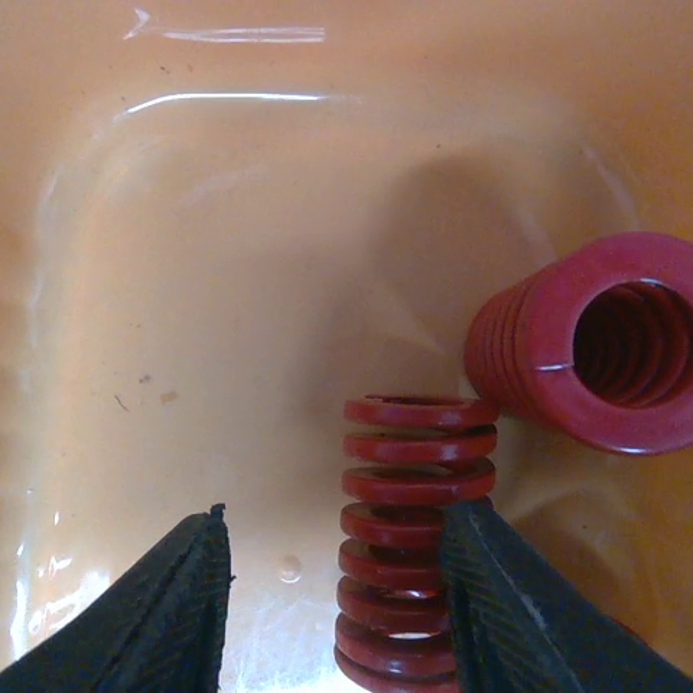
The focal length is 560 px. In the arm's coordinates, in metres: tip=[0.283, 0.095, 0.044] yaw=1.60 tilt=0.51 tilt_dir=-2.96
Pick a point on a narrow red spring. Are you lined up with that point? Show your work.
Narrow red spring: at (413, 506)
Spot straight below the gripper: (336, 493)
Error right in the image ≈ 0.015 m
Error up in the image ≈ 0.005 m (as if seen from straight overhead; perspective puts the point's pixel below the landing spot)
Image right, in the arm's axes = (cos(yaw), sin(yaw)) = (cos(1.60), sin(1.60)) = (-0.029, 1.000)
Image up, in the arm's axes = (-sin(yaw), cos(yaw)) = (-1.000, -0.029)
Move = error right × image right + error up × image up = 0.015 × (-0.029, 1.000) + 0.005 × (-1.000, -0.029) = (-0.005, 0.015) m
Goal = tip + move = (0.283, 0.095) + (-0.005, 0.015) = (0.278, 0.110) m
Distance to move = √((-0.005)² + 0.015²) = 0.016 m
Lined up (within 0.02 m)? 0.016 < 0.02, so yes
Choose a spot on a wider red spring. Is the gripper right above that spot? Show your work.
Wider red spring: at (624, 340)
Spot straight below the gripper: (336, 493)
Error right in the image ≈ 0.050 m
Error up in the image ≈ 0.034 m
Image right, in the arm's axes = (cos(yaw), sin(yaw)) = (cos(1.60), sin(1.60)) = (-0.029, 1.000)
Image up, in the arm's axes = (-sin(yaw), cos(yaw)) = (-1.000, -0.029)
Move = error right × image right + error up × image up = 0.050 × (-0.029, 1.000) + 0.034 × (-1.000, -0.029) = (-0.035, 0.049) m
Goal = tip + move = (0.283, 0.095) + (-0.035, 0.049) = (0.248, 0.144) m
Distance to move = √((-0.035)² + 0.049²) = 0.060 m
Lined up (within 0.02 m)? 0.060 ≥ 0.02, so no
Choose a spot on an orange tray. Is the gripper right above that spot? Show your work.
Orange tray: at (147, 217)
Spot straight below the gripper: (336, 493)
Error right in the image ≈ -0.044 m
Error up in the image ≈ 0.064 m
Image right, in the arm's axes = (cos(yaw), sin(yaw)) = (cos(1.60), sin(1.60)) = (-0.029, 1.000)
Image up, in the arm's axes = (-sin(yaw), cos(yaw)) = (-1.000, -0.029)
Move = error right × image right + error up × image up = -0.044 × (-0.029, 1.000) + 0.064 × (-1.000, -0.029) = (-0.063, -0.046) m
Goal = tip + move = (0.283, 0.095) + (-0.063, -0.046) = (0.220, 0.049) m
Distance to move = √((-0.063)² + (-0.046)²) = 0.078 m
Lined up (within 0.02 m)? 0.078 ≥ 0.02, so no
